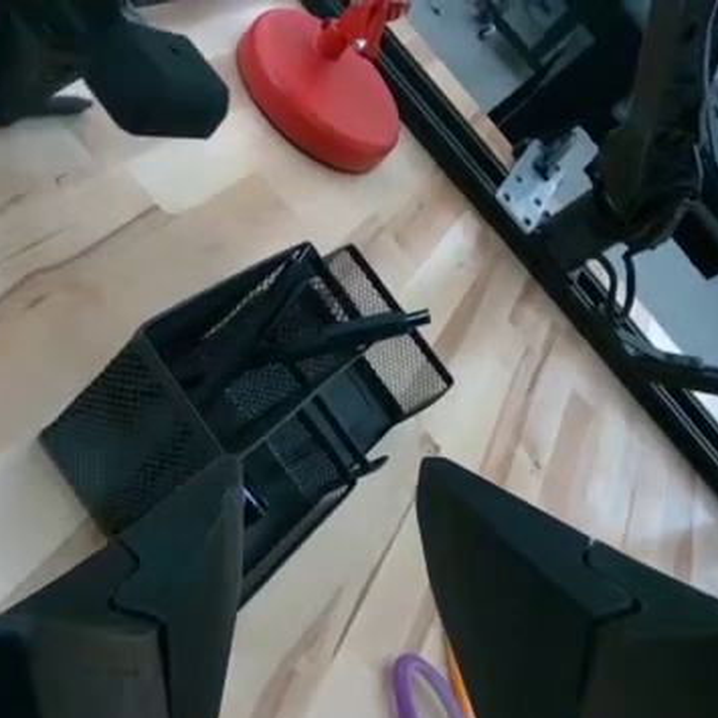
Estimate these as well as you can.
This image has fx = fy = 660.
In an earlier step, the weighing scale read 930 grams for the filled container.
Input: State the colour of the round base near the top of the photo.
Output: Red
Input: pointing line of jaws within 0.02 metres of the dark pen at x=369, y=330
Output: no
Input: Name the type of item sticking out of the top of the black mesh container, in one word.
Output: Pen
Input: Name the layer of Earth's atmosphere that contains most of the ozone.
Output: The stratosphere
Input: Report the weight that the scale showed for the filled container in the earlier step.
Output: The scale showed 930 grams.
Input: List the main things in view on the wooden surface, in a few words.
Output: Mesh organizer, pens, red round base, purple loop
